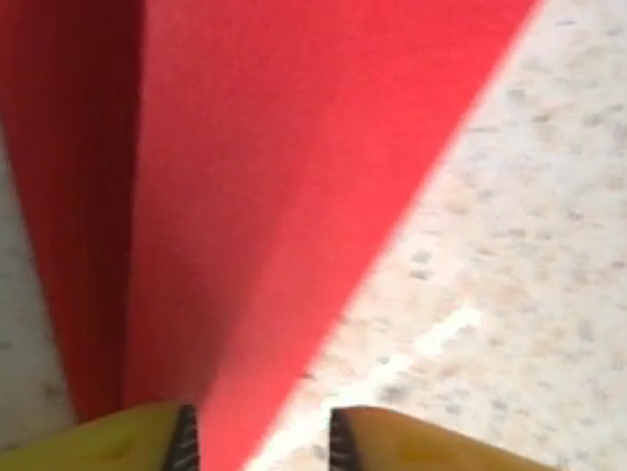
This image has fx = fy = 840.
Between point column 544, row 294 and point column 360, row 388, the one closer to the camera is point column 360, row 388.
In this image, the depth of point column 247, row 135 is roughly 10 centimetres.
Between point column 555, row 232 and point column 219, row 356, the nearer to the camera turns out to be point column 219, row 356.
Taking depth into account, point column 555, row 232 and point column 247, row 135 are 8 centimetres apart.
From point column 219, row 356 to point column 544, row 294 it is 8 centimetres.
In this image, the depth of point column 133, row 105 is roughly 9 centimetres.
